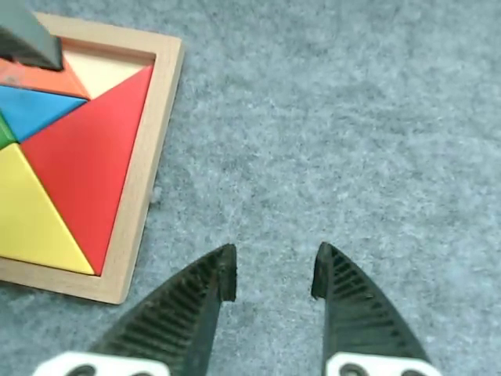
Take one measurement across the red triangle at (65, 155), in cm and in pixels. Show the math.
Physical size ~ 4.8 cm
Opposite edges: (21, 144), (126, 171)
Size in pixels = sqrt((126 - 21)**2 + (171 - 144)**2) = 108 px
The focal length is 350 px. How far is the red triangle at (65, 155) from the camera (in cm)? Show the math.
Depth = focal length * physical size / size in pixels = 350 * 4.8 / 108 = 15.6 cm
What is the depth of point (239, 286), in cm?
15.5
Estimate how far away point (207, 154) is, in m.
0.163
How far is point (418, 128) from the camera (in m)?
0.164
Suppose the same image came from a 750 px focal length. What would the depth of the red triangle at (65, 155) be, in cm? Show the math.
Depth = focal length * physical size / size in pixels = 750 * 4.8 / 108 = 33.3 cm
